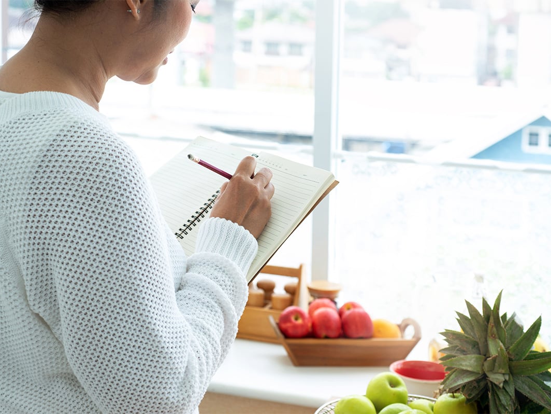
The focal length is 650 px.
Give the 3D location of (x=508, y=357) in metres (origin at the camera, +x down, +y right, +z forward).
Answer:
(0.24, 0.37, 1.01)

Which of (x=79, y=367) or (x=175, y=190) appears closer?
(x=79, y=367)

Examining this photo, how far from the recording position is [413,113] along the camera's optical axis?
1.72 meters

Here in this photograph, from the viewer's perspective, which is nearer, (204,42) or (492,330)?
(492,330)

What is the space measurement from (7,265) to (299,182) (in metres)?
0.41

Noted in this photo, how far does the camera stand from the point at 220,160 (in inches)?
40.3

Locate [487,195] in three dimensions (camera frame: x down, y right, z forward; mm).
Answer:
(-29, 556, 1700)

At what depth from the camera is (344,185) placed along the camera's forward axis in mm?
1846

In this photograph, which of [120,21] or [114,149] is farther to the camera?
[120,21]

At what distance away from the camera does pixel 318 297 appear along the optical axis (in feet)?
5.80

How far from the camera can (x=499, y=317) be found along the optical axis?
106cm

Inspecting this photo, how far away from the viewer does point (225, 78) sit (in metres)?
1.89

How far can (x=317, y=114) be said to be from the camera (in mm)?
1789

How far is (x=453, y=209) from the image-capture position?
5.68ft

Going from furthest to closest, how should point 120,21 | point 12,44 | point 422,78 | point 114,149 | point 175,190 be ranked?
point 12,44, point 422,78, point 175,190, point 120,21, point 114,149

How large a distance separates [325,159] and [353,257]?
29 centimetres

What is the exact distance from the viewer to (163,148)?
202cm

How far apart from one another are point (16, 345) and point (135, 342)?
131 millimetres

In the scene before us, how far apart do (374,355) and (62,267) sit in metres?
1.19

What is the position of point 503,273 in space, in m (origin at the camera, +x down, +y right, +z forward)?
(0.17, 0.60, 1.70)

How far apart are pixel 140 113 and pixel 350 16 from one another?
724mm

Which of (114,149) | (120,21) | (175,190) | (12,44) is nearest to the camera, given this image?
(114,149)

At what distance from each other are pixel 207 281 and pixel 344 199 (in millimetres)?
1176
